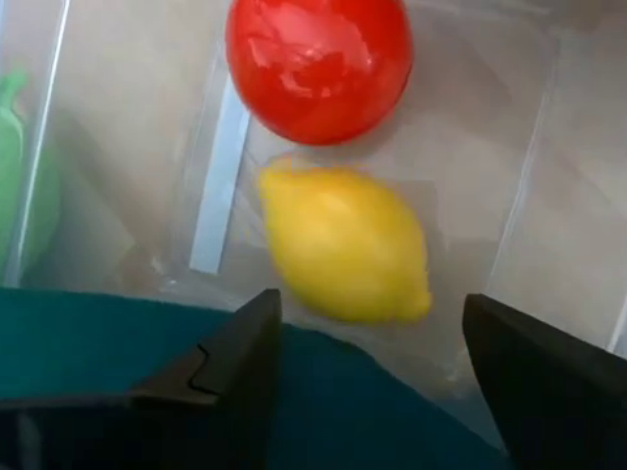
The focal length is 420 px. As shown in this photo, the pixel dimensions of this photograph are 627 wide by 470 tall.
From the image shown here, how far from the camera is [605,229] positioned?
5.50 inches

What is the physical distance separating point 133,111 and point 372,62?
10.8cm

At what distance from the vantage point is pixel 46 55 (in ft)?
0.594

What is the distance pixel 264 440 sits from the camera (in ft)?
0.274

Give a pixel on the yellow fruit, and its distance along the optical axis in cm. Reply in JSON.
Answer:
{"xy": [344, 256], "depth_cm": 12.1}

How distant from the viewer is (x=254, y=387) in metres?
0.075

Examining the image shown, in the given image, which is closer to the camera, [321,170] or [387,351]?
[321,170]

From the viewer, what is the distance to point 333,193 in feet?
0.410

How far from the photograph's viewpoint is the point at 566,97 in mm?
141

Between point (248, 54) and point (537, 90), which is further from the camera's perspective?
point (537, 90)

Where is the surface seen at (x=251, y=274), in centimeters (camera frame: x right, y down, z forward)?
(-2.4, 1.5, 16.5)

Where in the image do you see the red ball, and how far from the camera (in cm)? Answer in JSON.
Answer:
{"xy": [316, 65], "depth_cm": 11.2}

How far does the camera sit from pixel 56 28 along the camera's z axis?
180 millimetres

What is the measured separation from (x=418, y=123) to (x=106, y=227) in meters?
0.131

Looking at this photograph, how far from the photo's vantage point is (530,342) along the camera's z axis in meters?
0.077

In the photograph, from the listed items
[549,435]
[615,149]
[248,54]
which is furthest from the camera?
[615,149]

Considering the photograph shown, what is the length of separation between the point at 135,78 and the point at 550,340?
172 millimetres

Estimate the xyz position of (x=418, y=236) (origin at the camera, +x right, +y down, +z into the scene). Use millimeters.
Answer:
(33, 1, 130)

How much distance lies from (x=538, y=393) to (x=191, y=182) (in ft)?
0.459
